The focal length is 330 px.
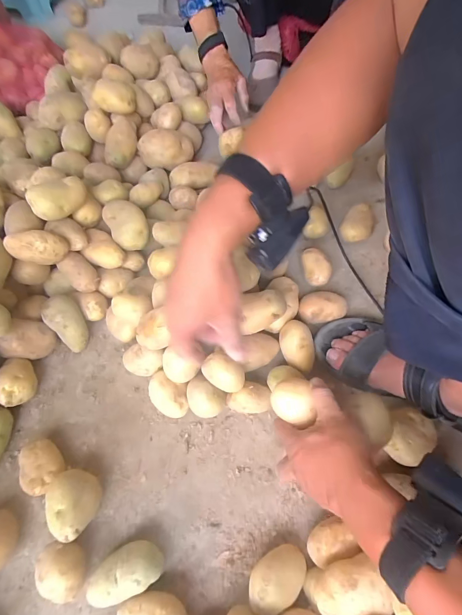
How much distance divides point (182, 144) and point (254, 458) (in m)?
0.617

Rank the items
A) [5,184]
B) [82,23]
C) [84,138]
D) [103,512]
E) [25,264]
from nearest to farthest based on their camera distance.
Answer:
[103,512]
[25,264]
[5,184]
[84,138]
[82,23]

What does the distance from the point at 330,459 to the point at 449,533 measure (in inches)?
3.83

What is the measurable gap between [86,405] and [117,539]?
0.183 m

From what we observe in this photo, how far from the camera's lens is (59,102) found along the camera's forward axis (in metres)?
0.684

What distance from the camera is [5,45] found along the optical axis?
833mm

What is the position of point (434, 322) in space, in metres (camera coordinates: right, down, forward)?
(0.160, 0.012, 0.257)

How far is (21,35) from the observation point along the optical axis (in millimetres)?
837

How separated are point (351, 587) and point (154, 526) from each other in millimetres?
233

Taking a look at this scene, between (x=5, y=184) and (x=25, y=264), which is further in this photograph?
(x=5, y=184)

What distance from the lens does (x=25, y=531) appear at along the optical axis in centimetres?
41.6

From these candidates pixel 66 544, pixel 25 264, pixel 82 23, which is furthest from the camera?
pixel 82 23

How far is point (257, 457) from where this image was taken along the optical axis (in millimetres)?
449

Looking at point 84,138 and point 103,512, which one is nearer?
point 103,512

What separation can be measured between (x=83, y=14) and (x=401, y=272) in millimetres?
1450

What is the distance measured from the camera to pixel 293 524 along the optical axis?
16.01 inches

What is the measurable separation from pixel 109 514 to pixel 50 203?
0.447 meters

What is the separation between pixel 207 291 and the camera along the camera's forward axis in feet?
0.943

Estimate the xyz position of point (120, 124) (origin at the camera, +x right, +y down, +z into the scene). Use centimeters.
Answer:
(-22.4, -37.1, 66.1)

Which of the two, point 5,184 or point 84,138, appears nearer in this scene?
point 5,184

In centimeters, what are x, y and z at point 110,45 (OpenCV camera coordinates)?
(-27.9, -61.0, 76.0)

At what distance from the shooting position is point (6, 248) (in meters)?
0.476

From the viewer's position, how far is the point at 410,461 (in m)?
0.402
